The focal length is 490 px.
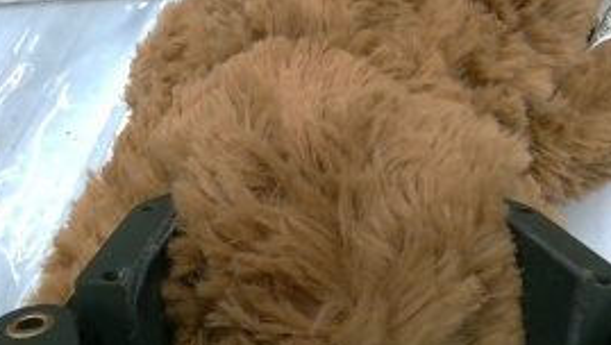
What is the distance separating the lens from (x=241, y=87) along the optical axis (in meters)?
0.100

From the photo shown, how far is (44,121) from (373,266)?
0.864 ft

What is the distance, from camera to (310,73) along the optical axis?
4.03 inches

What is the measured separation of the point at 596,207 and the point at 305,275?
6.40 inches

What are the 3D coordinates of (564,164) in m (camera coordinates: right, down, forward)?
(0.078, -0.002, 0.151)

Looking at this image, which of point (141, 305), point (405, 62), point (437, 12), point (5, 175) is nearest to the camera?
point (141, 305)

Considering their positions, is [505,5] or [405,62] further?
[505,5]

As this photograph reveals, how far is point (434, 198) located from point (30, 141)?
263 mm

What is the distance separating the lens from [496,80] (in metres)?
0.132

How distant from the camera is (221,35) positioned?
0.467 ft

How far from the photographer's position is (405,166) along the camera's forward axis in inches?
3.44

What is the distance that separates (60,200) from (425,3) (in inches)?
8.00

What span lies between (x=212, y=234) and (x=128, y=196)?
0.094 feet

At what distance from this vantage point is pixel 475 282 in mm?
81

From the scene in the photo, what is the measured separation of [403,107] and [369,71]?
0.53 inches

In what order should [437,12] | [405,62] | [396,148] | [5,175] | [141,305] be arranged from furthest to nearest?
[5,175] > [437,12] > [405,62] > [396,148] > [141,305]

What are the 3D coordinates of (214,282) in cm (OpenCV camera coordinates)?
(-1.5, 1.8, 8.0)

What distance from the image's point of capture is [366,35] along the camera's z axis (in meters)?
0.121

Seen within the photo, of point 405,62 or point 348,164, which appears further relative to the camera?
point 405,62

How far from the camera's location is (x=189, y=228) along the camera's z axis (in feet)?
0.276

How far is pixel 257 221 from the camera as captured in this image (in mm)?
83

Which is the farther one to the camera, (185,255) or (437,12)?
(437,12)

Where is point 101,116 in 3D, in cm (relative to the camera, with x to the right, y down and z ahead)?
(-11.5, -3.1, 27.5)
